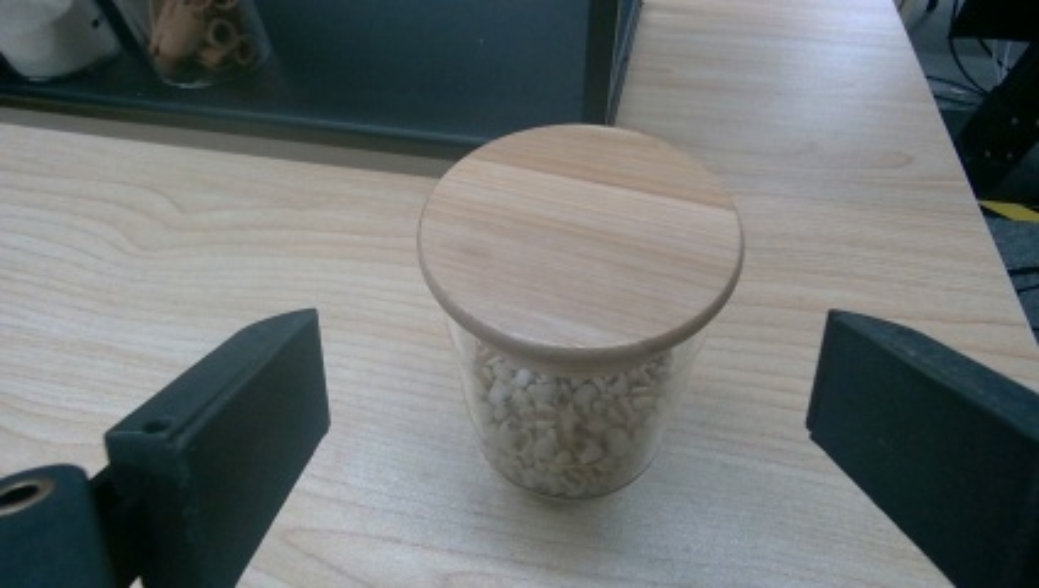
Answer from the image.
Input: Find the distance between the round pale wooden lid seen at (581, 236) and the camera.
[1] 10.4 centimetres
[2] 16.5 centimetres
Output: 1
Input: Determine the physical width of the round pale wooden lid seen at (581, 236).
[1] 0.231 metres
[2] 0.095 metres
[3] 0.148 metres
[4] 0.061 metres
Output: 4
